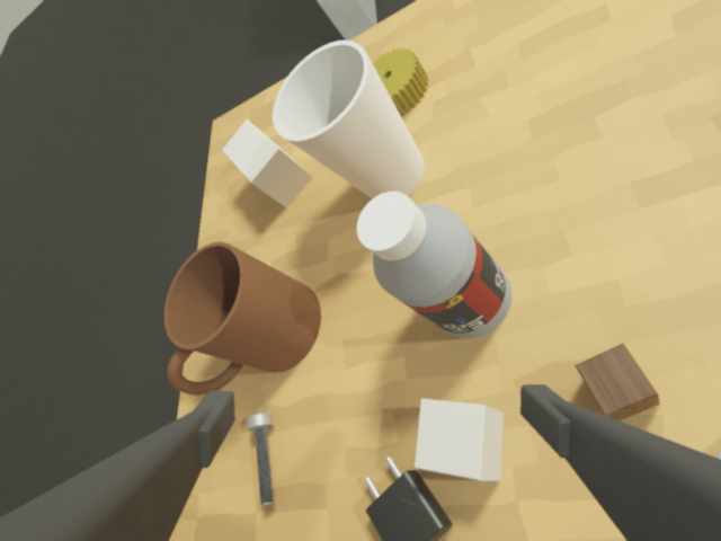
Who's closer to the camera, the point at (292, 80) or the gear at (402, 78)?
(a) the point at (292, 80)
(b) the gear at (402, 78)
a
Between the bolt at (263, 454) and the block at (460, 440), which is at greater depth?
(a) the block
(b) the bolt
b
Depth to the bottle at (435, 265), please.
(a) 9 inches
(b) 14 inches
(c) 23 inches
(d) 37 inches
a
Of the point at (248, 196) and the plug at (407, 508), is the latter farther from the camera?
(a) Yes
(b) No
b
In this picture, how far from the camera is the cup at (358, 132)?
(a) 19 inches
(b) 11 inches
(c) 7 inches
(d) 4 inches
b
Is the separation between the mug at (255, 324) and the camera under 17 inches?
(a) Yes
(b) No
a
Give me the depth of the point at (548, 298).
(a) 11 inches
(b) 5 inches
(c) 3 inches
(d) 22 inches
a
